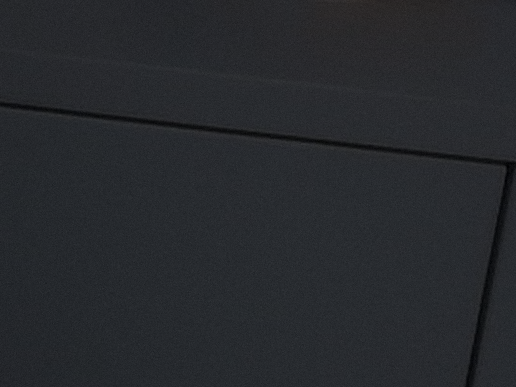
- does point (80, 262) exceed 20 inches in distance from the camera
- No.
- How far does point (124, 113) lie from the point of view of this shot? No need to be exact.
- 11 inches.
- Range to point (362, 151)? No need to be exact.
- 10 inches.
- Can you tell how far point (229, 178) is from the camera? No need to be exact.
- 11 inches.
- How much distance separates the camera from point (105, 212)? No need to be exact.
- 11 inches.
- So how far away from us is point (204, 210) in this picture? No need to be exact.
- 11 inches.
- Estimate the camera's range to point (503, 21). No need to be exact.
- 13 inches.
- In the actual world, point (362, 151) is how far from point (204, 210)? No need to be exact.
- 2 inches.
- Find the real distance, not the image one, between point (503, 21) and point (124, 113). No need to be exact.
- 6 inches.
